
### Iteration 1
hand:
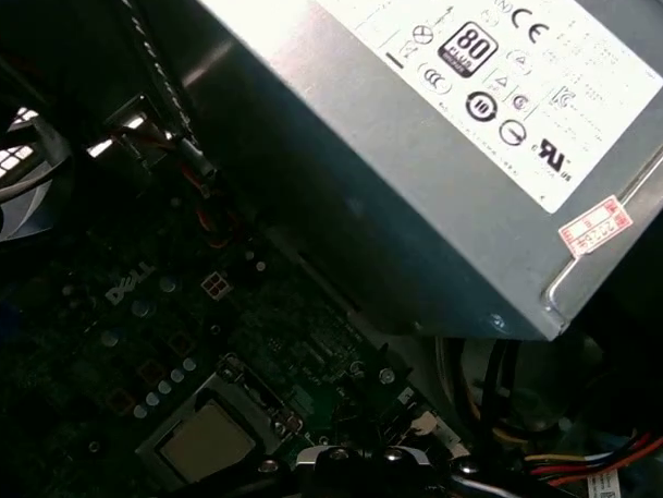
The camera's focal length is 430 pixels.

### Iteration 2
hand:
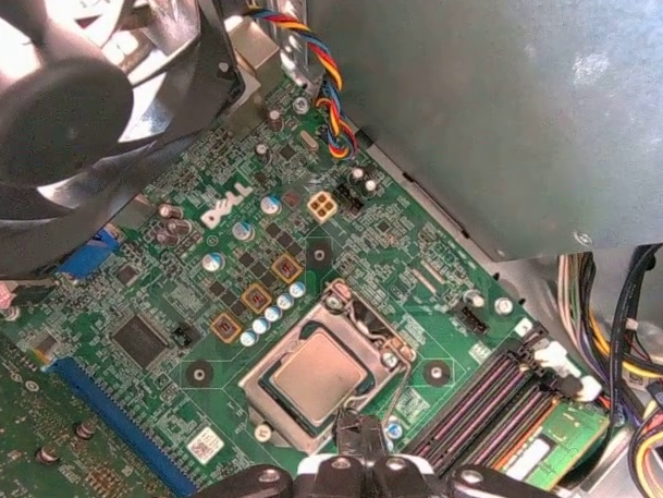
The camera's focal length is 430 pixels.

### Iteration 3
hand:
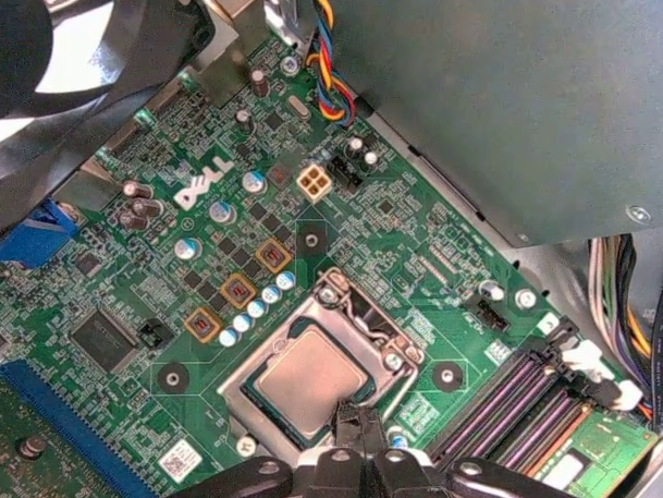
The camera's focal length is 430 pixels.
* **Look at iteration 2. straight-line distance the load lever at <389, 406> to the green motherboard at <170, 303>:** 4.3 in
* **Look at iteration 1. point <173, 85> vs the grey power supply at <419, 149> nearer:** the grey power supply at <419, 149>
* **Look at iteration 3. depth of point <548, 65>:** 3.7 in
